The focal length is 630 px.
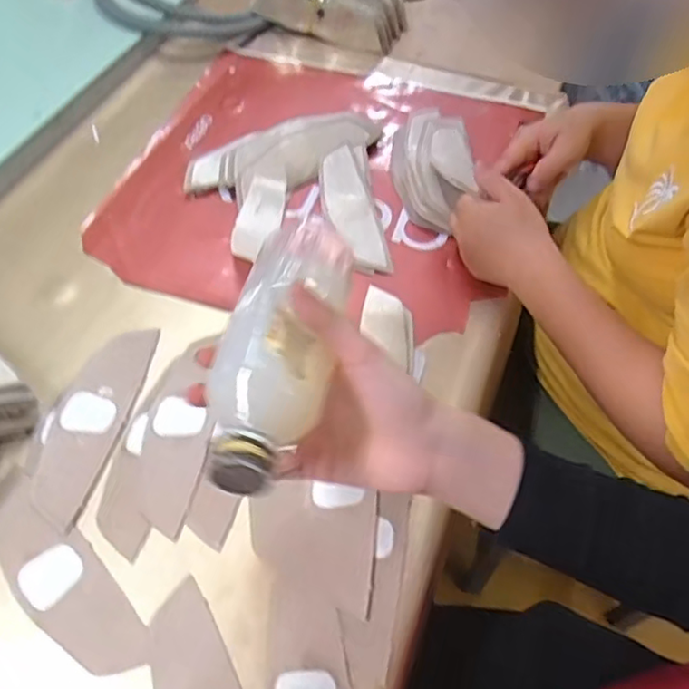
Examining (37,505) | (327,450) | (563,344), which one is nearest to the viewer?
(327,450)

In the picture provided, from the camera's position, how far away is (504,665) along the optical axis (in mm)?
513

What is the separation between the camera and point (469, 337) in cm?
56.0

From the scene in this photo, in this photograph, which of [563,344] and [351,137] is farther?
[351,137]

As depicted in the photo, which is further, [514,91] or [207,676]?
[514,91]

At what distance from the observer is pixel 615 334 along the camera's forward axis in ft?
1.623

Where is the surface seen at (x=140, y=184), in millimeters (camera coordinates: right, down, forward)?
(-214, -168, 663)

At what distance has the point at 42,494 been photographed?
460 millimetres

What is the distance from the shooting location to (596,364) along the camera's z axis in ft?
1.624

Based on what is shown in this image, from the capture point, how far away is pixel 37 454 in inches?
18.83

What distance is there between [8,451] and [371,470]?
295 mm

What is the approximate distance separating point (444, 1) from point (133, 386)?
746 millimetres

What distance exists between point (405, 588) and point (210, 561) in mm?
137

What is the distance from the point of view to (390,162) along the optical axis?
0.698 meters

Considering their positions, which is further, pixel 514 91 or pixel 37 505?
pixel 514 91

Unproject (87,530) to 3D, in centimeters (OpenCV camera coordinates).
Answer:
(-18.3, 13.3, 45.0)

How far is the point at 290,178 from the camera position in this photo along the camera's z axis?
25.89 inches

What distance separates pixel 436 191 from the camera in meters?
0.621

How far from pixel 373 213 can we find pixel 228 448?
40.4cm

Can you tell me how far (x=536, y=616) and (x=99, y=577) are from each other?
36.6 centimetres

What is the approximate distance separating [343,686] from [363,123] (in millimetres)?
547

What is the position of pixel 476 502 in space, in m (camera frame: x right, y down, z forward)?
(0.078, 0.093, 0.372)

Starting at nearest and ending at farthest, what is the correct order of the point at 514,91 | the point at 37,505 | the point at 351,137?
1. the point at 37,505
2. the point at 351,137
3. the point at 514,91
